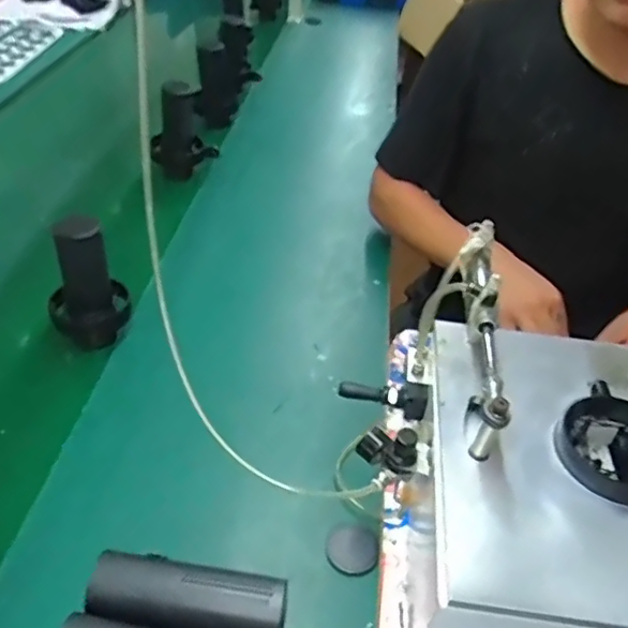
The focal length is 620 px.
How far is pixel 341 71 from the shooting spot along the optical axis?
76.51 inches

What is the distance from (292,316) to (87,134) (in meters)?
0.870

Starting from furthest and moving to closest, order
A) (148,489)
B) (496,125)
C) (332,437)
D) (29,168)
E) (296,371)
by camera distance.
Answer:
1. (29,168)
2. (496,125)
3. (296,371)
4. (332,437)
5. (148,489)

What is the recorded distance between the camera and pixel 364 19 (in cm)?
200.6

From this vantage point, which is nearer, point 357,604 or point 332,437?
point 357,604

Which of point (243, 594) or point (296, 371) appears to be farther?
point (296, 371)

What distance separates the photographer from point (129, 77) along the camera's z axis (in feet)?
7.007

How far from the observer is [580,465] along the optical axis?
1.656 ft

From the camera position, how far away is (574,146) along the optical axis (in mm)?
840

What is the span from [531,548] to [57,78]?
1417 mm

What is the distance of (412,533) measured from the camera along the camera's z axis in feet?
2.102

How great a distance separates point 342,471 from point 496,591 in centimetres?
23.5

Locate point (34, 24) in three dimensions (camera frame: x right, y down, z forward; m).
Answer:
(-0.784, -0.815, 1.730)

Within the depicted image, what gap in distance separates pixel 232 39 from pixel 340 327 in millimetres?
910

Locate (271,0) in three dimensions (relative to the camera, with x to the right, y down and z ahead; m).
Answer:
(-0.135, -1.003, 1.970)

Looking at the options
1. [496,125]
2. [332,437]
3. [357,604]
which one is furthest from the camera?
[496,125]

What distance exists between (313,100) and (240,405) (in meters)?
1.403

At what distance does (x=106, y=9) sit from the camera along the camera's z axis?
6.653 feet

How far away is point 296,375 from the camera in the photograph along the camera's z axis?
791mm

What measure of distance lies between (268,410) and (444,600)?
36.2 cm

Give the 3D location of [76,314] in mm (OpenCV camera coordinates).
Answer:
(-294, 1, 763)

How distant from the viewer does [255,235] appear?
1.040 metres

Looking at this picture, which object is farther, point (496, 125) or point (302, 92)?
point (302, 92)
